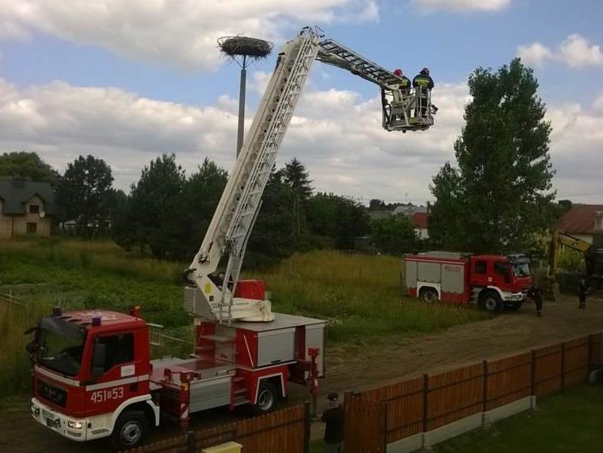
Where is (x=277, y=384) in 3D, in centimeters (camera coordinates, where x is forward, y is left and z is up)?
(1304, 51, -336)

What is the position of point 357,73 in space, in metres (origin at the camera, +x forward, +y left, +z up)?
(16.73, -1.54, 4.18)

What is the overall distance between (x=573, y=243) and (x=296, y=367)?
2755 cm

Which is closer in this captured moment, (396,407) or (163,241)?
(396,407)

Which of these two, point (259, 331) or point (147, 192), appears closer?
point (259, 331)

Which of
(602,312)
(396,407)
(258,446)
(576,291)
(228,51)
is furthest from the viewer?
(228,51)

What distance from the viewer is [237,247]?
13924 mm

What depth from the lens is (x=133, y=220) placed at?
55627 millimetres

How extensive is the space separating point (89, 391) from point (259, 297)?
4983 mm

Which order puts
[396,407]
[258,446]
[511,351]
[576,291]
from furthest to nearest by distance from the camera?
[576,291]
[511,351]
[396,407]
[258,446]

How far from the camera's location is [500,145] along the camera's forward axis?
103ft

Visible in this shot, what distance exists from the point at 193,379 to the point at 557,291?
31731mm

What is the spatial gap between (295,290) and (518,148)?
13.9 meters

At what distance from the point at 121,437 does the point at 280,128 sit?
7.67 meters

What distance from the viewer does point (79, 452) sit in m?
10.6

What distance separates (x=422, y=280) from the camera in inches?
1277

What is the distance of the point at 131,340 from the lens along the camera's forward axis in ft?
34.2

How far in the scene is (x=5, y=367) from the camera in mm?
14277

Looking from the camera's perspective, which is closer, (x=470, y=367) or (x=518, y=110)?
(x=470, y=367)

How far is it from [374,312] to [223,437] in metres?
19.5

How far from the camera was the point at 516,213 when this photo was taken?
31904 millimetres

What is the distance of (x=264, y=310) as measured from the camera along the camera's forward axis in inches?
538

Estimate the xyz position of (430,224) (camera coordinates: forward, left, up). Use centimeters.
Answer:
(3603, -761, 12)
